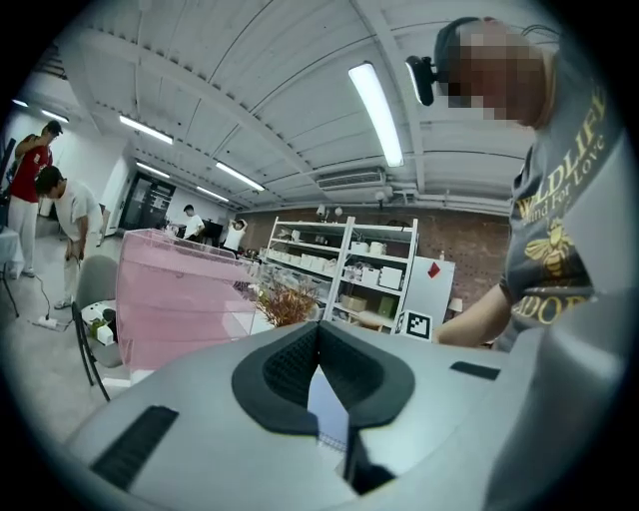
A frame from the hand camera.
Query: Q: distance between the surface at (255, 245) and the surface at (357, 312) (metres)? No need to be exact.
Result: 4.21 metres
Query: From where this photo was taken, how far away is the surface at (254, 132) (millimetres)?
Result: 1739 millimetres
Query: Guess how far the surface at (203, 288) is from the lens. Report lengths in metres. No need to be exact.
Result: 0.29 metres
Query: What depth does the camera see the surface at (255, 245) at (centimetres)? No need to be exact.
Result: 501 centimetres
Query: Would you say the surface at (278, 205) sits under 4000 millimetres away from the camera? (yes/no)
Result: no
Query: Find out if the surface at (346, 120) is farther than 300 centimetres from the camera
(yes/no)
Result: no
